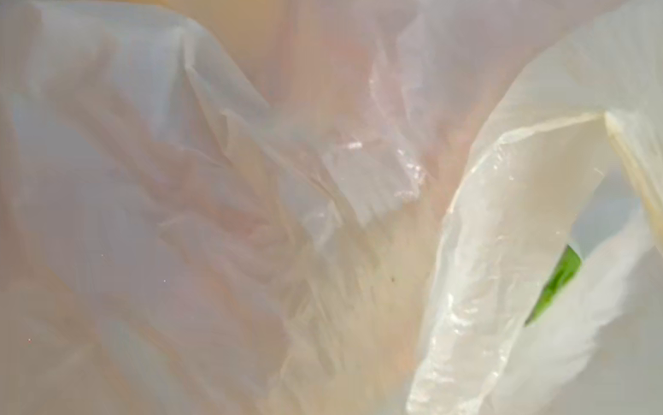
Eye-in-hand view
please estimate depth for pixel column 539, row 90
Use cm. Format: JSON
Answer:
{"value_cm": 14.6}
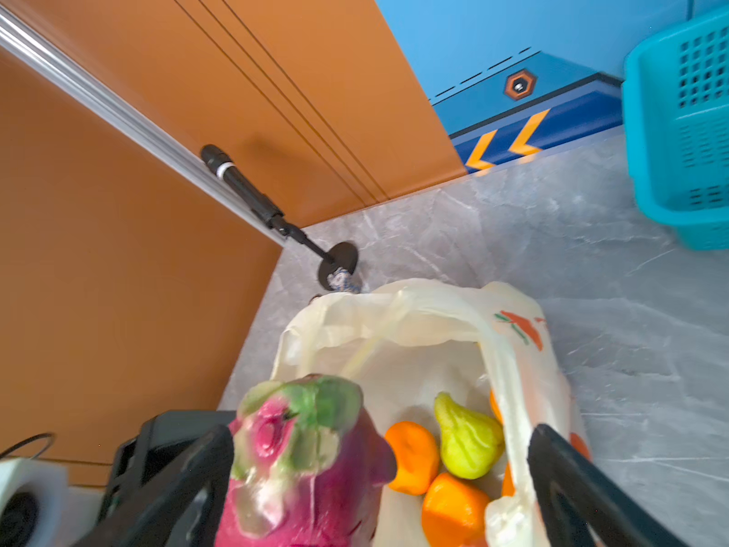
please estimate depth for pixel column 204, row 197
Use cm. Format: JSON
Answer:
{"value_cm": 83.3}
